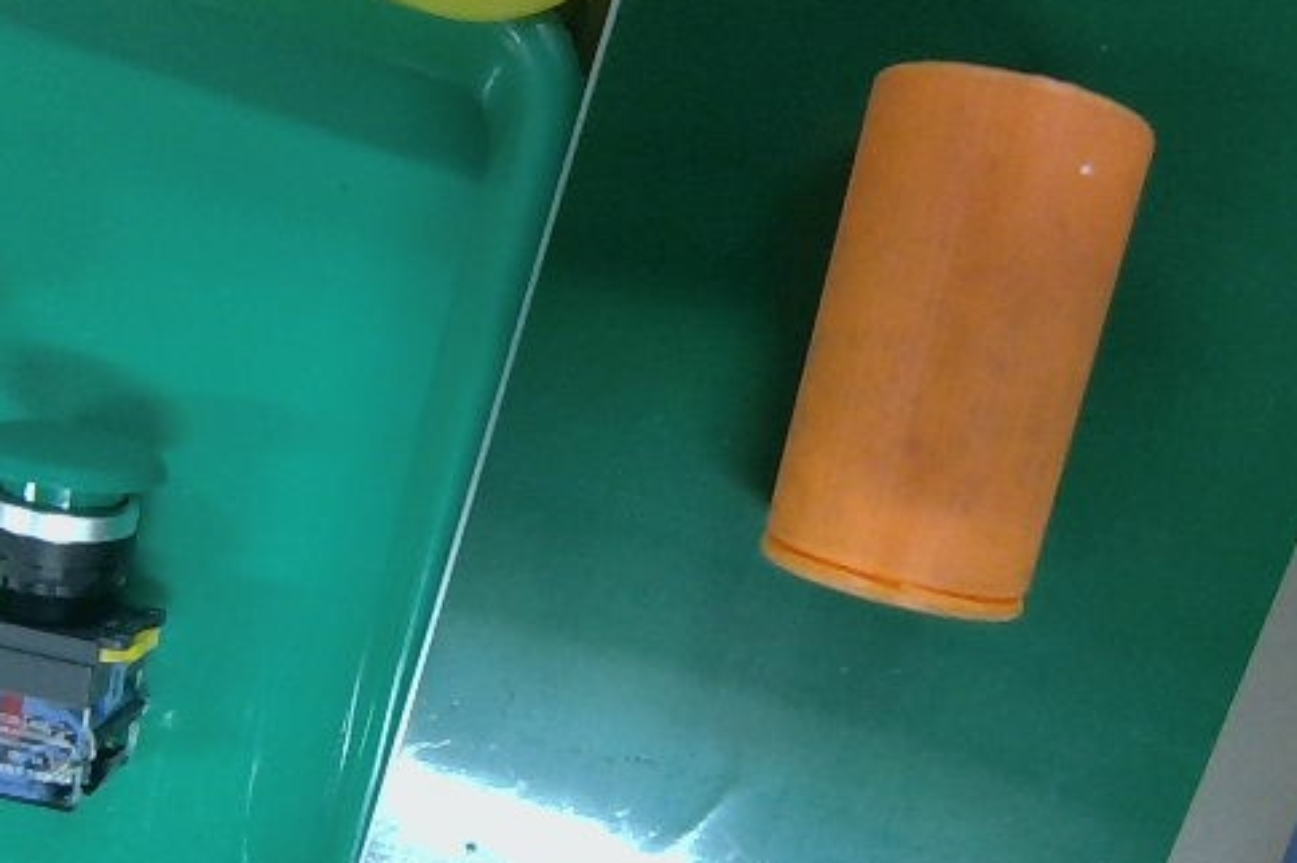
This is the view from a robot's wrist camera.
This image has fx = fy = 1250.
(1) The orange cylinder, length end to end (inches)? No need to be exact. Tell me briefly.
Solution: It comes to about 3 inches.
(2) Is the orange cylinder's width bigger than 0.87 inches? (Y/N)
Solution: Y
